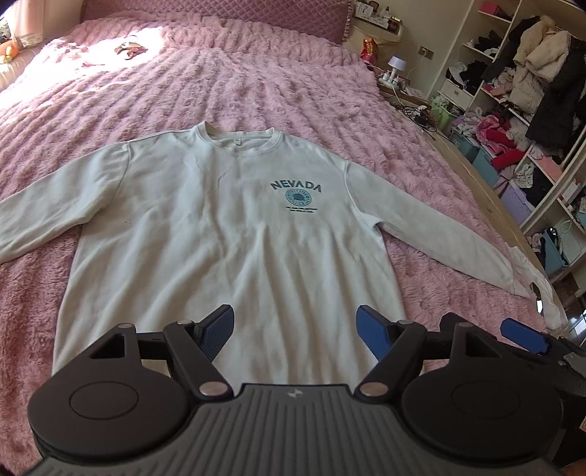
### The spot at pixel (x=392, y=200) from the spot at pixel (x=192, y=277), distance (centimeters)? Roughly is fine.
44 centimeters.

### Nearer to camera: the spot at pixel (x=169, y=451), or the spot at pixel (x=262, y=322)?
The spot at pixel (x=169, y=451).

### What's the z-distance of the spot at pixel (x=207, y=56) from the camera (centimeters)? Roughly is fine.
106 centimeters.

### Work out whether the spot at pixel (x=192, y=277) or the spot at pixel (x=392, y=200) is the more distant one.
The spot at pixel (x=392, y=200).

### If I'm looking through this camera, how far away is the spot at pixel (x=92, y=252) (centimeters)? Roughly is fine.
32 centimeters.

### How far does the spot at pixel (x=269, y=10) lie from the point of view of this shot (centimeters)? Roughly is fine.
139 centimeters.

